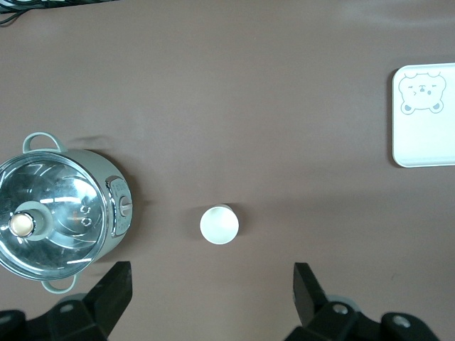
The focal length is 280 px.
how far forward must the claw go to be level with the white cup 38.8 cm ahead.
